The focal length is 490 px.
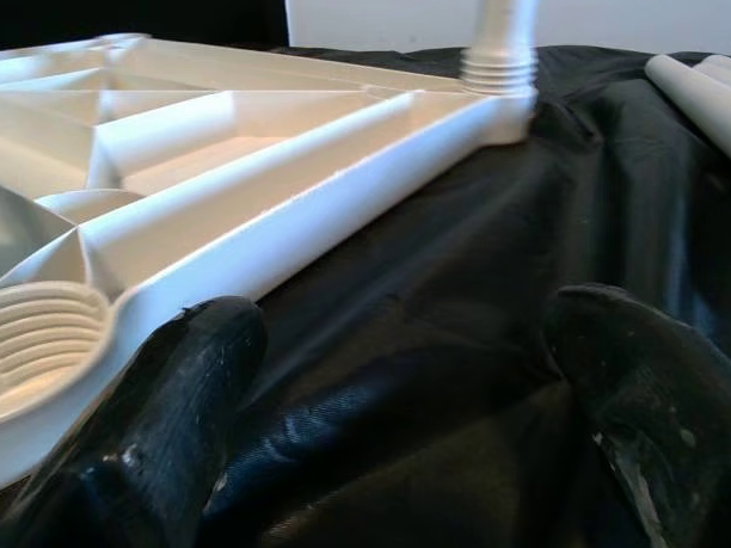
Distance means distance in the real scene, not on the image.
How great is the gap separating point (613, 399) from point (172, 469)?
67 mm

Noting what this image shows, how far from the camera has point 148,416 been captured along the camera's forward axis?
62 millimetres

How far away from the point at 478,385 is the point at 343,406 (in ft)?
0.118

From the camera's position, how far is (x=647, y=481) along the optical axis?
7.0cm

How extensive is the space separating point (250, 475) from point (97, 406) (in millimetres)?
48

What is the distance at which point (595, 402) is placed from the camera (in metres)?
0.083

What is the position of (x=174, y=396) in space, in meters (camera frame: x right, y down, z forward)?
(-0.026, 0.017, 0.066)

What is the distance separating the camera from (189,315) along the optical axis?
0.081 m

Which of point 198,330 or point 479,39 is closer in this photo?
point 198,330

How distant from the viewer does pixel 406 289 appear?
5.89 inches

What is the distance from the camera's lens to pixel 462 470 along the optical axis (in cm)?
11.1

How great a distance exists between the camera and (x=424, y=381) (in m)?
0.126

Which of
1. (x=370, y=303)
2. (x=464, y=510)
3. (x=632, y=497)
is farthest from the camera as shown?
(x=370, y=303)

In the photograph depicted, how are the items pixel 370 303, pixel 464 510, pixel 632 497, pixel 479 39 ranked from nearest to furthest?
pixel 632 497, pixel 464 510, pixel 370 303, pixel 479 39

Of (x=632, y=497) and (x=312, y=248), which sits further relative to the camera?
(x=312, y=248)

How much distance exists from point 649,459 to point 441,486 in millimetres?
50

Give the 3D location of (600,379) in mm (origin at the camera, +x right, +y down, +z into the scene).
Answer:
(40, 18, 82)

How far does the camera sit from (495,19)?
231 mm

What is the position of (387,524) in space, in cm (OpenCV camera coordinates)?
(0.5, 5.3, 10.2)

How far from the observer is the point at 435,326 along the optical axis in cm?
13.8

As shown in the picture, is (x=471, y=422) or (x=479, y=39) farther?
(x=479, y=39)

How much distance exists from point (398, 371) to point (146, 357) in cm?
7.0

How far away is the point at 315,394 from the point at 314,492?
0.022 metres
